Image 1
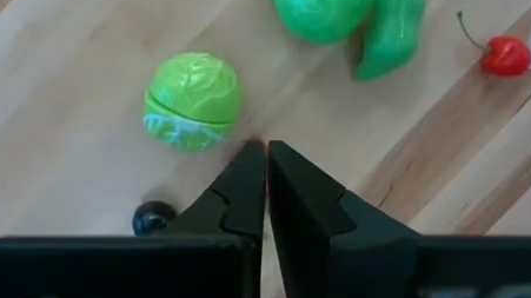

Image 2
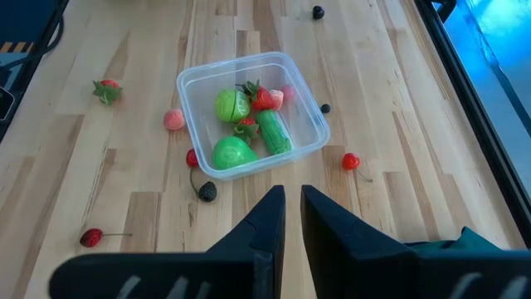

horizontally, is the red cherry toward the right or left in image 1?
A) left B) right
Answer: B) right
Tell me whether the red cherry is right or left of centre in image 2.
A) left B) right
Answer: B) right
